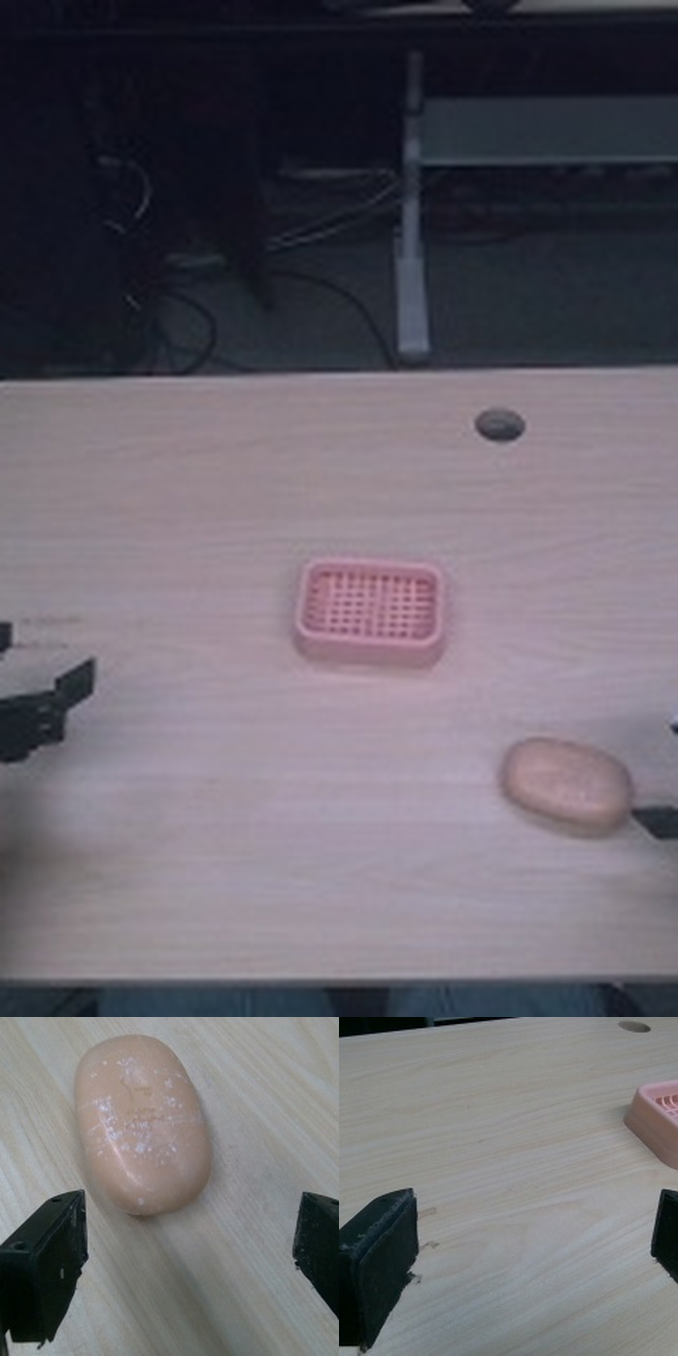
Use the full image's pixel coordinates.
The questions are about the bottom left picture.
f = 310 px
How wide is the soap at pixel x=143, y=1123 where the fingers would close on it? Tell me briefly.
Answer: About 57 mm.
